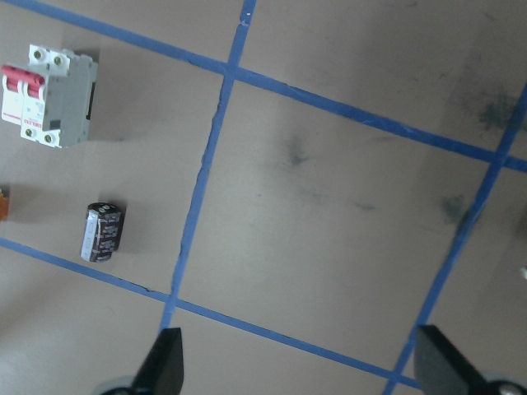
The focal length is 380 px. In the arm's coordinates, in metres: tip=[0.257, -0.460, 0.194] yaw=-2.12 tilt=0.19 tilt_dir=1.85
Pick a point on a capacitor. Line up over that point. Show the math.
Capacitor: pixel (104, 217)
Where the gripper would land: (307, 207)
Offset right in the image: about -0.187 m
Offset up in the image: about -0.007 m
Image right, in the arm's axes = (cos(yaw), sin(yaw)) = (cos(-2.12), sin(-2.12)) = (-0.522, -0.853)
Image up, in the arm's axes = (-sin(yaw), cos(yaw)) = (0.853, -0.522)
Move = offset right * image right + offset up * image up = -0.187 * (-0.522, -0.853) + (-0.007) * (0.853, -0.522) = (0.092, 0.163) m
New position = tip + move = (0.257, -0.460) + (0.092, 0.163) = (0.349, -0.297) m
Distance to move = sqrt(0.092^2 + 0.163^2) = 0.187 m
Lined up before the move (within 0.02 m)? 0.187 >= 0.02, so no
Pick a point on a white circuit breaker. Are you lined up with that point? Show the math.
White circuit breaker: pixel (48, 92)
Where the gripper would land: (307, 207)
Offset right in the image: about -0.198 m
Offset up in the image: about 0.104 m
Image right, in the arm's axes = (cos(yaw), sin(yaw)) = (cos(-2.12), sin(-2.12)) = (-0.522, -0.853)
Image up, in the arm's axes = (-sin(yaw), cos(yaw)) = (0.853, -0.522)
Move = offset right * image right + offset up * image up = -0.198 * (-0.522, -0.853) + 0.104 * (0.853, -0.522) = (0.192, 0.115) m
New position = tip + move = (0.257, -0.460) + (0.192, 0.115) = (0.449, -0.345) m
Distance to move = sqrt(0.192^2 + 0.115^2) = 0.224 m
Lined up (within 0.02 m)? 0.224 >= 0.02, so no
